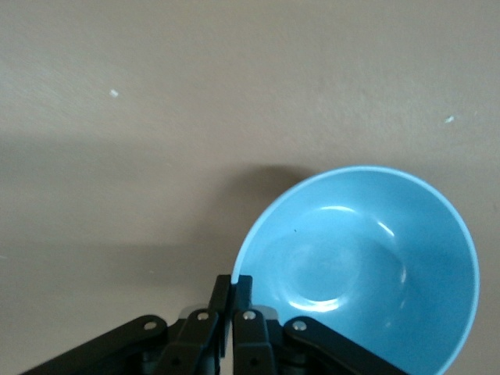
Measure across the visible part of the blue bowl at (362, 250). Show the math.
Actual span ~ 11.7 cm
Edges: (261, 216), (478, 300)
Span in pixels = sqrt((478 - 261)**2 + (300 - 216)**2) = 233 px
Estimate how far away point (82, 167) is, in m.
0.20
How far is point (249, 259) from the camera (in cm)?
17.4
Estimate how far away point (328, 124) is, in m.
0.21
